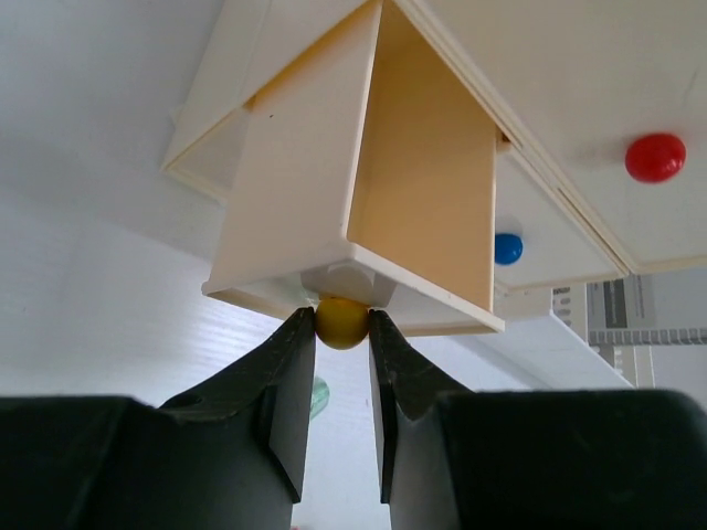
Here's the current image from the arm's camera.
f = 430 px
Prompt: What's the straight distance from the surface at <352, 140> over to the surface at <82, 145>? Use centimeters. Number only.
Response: 16.4

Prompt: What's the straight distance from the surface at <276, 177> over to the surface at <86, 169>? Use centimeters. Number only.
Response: 12.8

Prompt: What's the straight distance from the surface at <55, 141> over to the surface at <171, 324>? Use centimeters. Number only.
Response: 10.0

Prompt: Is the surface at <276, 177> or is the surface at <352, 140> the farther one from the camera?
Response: surface at <276, 177>

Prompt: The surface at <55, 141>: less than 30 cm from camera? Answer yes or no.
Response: yes

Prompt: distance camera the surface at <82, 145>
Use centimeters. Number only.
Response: 20.5

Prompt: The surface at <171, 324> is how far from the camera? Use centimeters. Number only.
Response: 22.0

